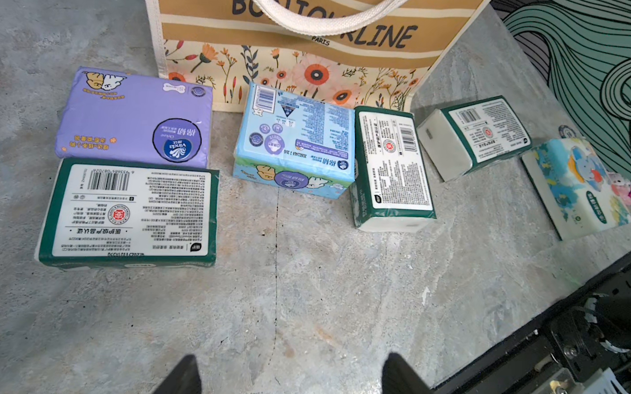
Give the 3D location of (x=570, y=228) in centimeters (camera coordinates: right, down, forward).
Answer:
(37.6, 4.3, 47.9)

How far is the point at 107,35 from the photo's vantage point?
0.364 meters

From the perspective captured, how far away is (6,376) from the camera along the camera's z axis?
0.232 metres

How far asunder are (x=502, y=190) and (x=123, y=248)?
0.517 meters

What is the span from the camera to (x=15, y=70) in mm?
314

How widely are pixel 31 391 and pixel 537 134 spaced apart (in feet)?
2.515

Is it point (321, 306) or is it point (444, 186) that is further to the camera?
point (444, 186)

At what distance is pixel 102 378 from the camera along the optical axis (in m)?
0.253

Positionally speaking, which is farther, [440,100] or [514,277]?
[440,100]

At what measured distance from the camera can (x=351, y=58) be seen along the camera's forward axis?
364 mm

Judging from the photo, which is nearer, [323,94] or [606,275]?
[323,94]

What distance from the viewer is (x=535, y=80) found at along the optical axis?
636 millimetres

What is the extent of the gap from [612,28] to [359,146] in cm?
59.7

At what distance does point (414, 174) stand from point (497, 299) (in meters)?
0.201

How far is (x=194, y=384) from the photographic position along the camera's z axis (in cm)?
8.2

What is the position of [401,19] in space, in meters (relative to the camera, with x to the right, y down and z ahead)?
(0.090, -0.178, 0.326)

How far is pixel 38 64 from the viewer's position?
0.324 m
